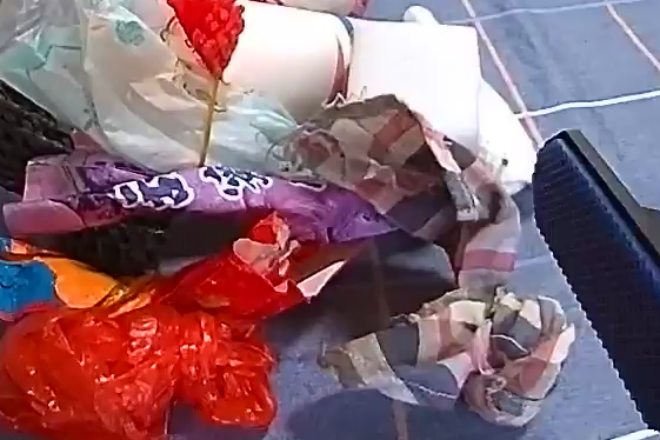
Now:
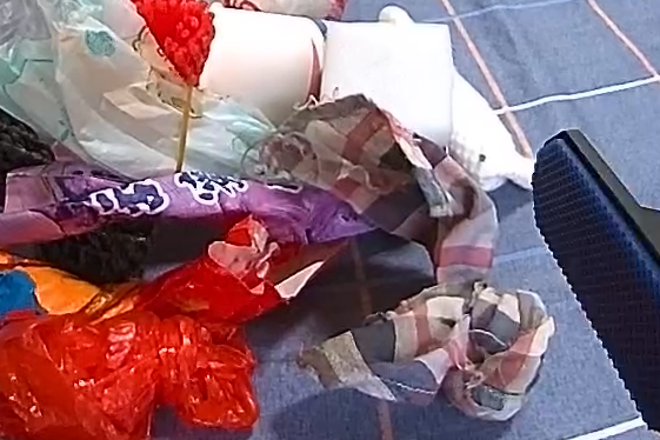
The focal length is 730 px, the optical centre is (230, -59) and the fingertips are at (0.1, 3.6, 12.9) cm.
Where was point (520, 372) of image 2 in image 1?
[540, 378]
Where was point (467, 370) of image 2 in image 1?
[488, 375]
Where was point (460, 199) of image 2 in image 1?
[487, 203]
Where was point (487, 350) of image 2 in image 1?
[508, 355]
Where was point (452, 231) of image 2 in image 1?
[476, 234]
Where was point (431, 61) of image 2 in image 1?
[458, 64]
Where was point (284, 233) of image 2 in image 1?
[305, 231]
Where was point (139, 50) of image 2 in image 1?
[167, 40]
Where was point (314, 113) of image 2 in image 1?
[343, 111]
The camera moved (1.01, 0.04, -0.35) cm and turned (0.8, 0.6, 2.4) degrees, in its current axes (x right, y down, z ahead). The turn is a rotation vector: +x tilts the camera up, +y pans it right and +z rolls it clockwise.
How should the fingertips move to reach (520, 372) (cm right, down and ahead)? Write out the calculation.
Same point in image 1: (540, 378)
Lens distortion: too large to triangulate
Depth by eye ≈ 17.8 cm
Right of the camera ≈ 8.7 cm
Down from the camera ≈ 12.9 cm
From the fingertips = (right, down, depth) − fingertips = (8.7, 12.9, 17.8) − (0.1, 3.6, 12.9) = (8.6, 9.3, 4.9) cm
Between the fingers? no
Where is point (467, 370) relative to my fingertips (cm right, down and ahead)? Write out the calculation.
Same point in image 1: (488, 375)
Lens distortion: too large to triangulate
Depth by eye ≈ 18.4 cm
Right of the camera ≈ 7.1 cm
Down from the camera ≈ 13.0 cm
From the fingertips = (right, down, depth) − fingertips = (7.1, 13.0, 18.4) − (0.1, 3.6, 12.9) = (7.0, 9.4, 5.5) cm
Between the fingers? no
